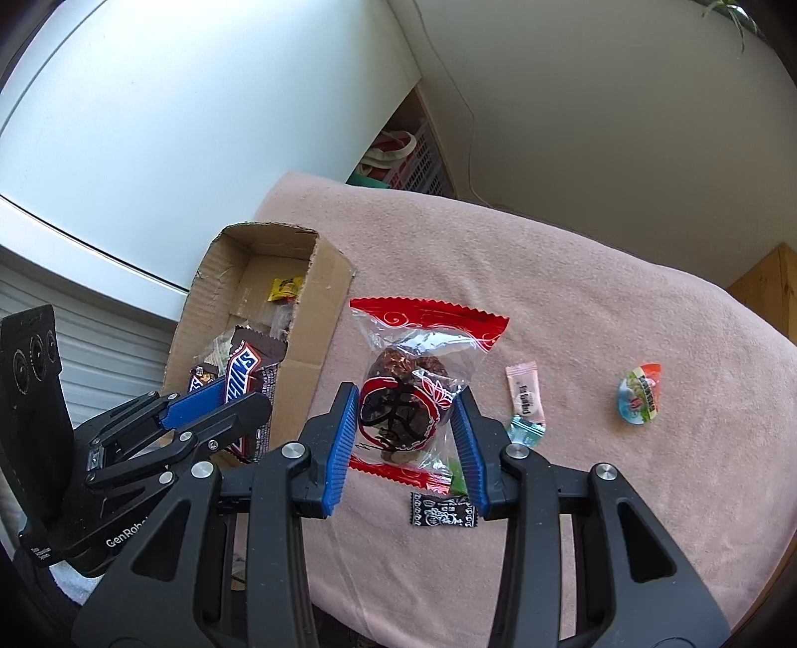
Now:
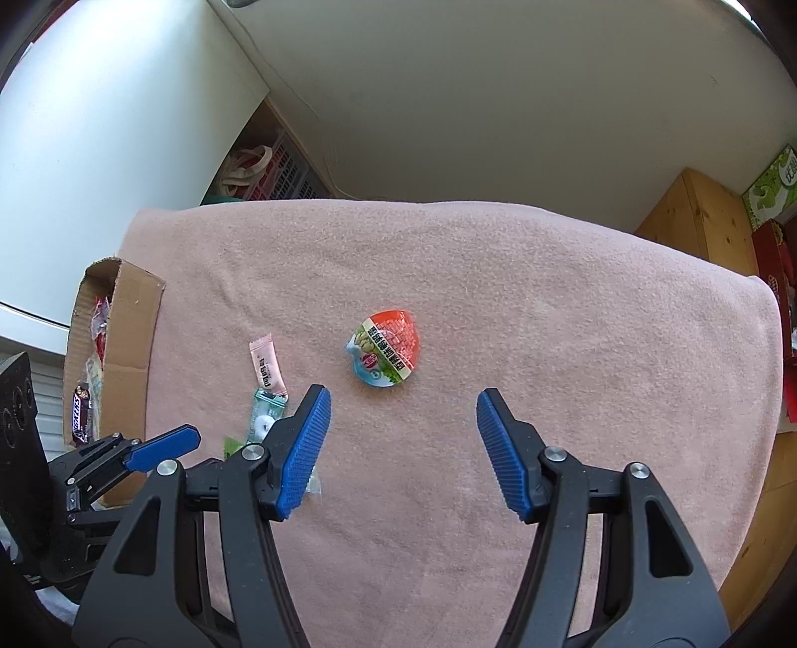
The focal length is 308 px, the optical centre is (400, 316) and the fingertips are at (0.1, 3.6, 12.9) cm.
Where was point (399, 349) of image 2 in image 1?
[655, 396]
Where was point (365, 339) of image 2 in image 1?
[637, 384]
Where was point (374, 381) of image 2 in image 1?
[632, 419]
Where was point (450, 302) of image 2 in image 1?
[681, 361]
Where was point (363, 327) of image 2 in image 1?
[634, 374]
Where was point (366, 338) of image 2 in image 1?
[638, 384]
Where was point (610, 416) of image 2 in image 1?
[742, 458]
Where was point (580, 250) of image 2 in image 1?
[749, 335]
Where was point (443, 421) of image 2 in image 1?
[662, 453]
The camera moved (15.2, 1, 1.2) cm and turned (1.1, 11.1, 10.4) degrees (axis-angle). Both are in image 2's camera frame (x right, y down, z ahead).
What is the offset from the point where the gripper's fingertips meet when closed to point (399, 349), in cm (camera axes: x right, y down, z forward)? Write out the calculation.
Match in image 1: (655, 396)
Lens distortion: too large to triangulate
Estimated depth ~ 16.9 cm
Right of the camera = (x - centre x) * depth / focal length = (399 - 400) * 16.9 / 308 = -0.1 cm
Down from the camera = (y - centre y) * depth / focal length = (349 - 316) * 16.9 / 308 = 1.8 cm
Offset = (right, down, depth) - fingertips = (-0.1, 1.8, 16.9) - (0.1, 3.6, 12.9) = (-0.2, -1.8, 4.0) cm
Would closing now pinch that exact spot? no
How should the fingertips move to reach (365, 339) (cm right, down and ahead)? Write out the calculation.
Match in image 1: (637, 384)
Lens distortion: too large to triangulate
Estimated depth ~ 17.1 cm
Right of the camera = (x - centre x) * depth / focal length = (365 - 400) * 17.1 / 308 = -1.9 cm
Down from the camera = (y - centre y) * depth / focal length = (339 - 316) * 17.1 / 308 = 1.3 cm
Offset = (right, down, depth) - fingertips = (-1.9, 1.3, 17.1) - (0.1, 3.6, 12.9) = (-2.0, -2.3, 4.2) cm
Would closing now pinch that exact spot? no
